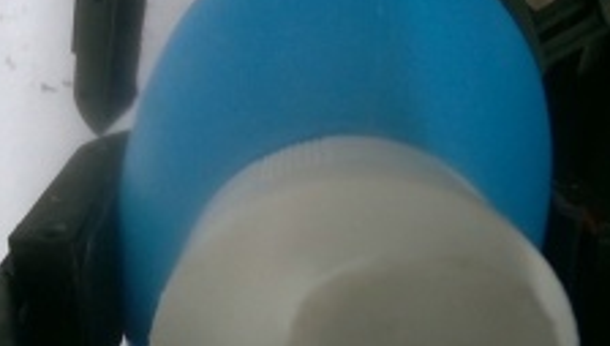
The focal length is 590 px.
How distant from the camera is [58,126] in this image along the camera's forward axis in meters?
0.275

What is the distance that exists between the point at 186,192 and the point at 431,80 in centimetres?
3.6

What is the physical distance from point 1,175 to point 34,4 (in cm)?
8.8

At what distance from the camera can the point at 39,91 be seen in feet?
0.885

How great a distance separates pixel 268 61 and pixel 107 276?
3.8 centimetres

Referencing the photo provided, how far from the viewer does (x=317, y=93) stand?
0.076 meters

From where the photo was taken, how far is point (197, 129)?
7.9 centimetres

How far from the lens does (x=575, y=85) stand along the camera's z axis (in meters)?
0.461

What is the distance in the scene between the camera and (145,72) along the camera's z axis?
10.56 inches

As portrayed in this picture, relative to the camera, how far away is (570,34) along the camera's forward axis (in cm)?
15.9

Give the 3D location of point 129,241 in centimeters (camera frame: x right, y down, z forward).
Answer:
(-2.6, 1.0, 8.5)

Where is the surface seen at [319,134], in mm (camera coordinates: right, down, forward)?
(2, -5, 74)

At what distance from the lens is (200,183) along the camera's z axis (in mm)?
77

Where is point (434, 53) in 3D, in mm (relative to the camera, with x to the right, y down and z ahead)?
(17, -16, 80)

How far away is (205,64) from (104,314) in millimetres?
37

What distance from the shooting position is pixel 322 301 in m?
0.053

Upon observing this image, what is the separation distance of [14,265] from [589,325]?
7.4cm

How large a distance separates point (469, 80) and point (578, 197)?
0.082 ft
